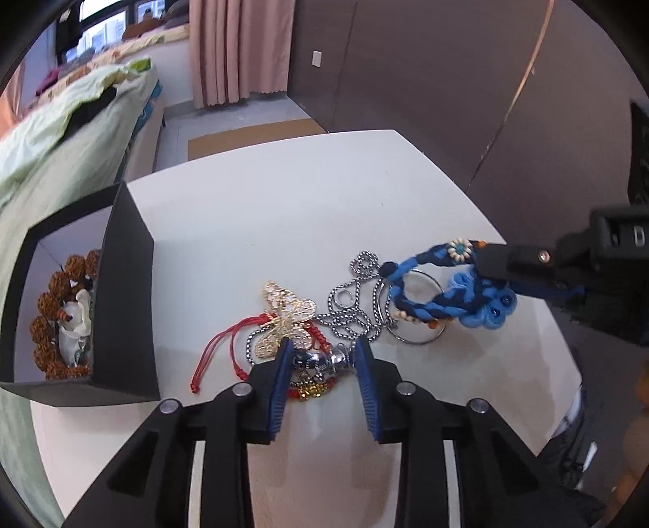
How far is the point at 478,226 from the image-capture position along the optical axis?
0.198 metres

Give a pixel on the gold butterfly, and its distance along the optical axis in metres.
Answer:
(283, 320), 0.133 metres

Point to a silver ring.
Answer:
(422,325)

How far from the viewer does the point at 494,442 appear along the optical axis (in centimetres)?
5.0

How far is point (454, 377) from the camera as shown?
12.8 cm

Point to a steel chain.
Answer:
(353, 300)

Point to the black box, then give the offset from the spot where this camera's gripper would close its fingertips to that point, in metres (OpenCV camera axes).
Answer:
(125, 284), offset (-0.102, -0.032, -0.032)

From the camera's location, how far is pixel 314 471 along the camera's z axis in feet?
0.315

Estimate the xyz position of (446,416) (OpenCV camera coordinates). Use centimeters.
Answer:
(4.1, 4.6, 6.7)

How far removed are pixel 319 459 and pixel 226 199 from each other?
0.188 meters

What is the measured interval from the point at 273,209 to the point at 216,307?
0.278 feet

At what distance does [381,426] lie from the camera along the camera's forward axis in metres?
0.065

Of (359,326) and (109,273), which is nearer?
(109,273)

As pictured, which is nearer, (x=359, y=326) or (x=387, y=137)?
(x=359, y=326)

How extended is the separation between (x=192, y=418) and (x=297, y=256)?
0.115 m

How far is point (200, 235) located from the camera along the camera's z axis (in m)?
0.159

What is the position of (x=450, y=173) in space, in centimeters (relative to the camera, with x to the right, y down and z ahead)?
(34.9, -28.8, 58.2)

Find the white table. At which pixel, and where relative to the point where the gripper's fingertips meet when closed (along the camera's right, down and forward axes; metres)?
[283, 211], offset (-0.030, -0.084, 0.048)

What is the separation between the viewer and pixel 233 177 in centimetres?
19.5

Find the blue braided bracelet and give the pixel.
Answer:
[441, 291]

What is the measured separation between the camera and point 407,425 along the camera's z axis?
0.064m

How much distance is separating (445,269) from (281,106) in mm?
1553

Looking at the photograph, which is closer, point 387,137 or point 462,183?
point 387,137
